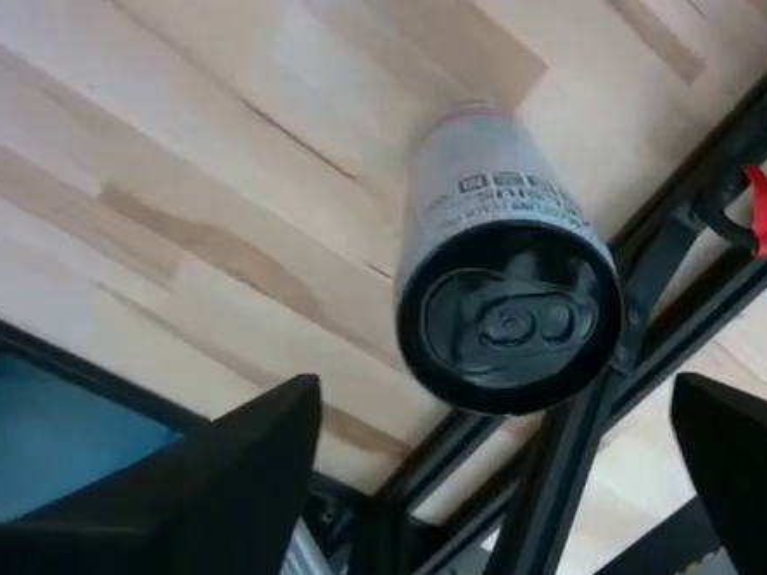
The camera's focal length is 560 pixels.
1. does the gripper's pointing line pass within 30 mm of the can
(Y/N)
Y
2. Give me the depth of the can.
Estimated at 130 mm.
